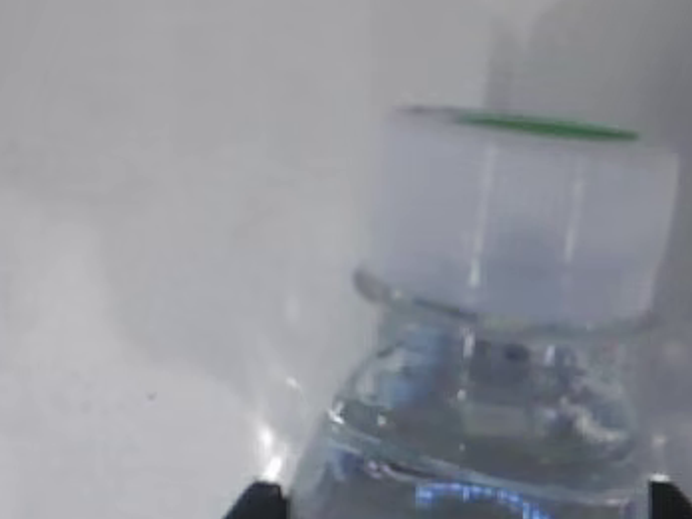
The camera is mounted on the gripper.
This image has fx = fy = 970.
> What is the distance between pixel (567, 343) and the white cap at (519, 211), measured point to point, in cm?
2 centimetres
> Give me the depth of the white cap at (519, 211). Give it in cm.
13 centimetres
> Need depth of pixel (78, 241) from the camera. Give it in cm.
15 centimetres
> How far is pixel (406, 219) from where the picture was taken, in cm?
13 centimetres
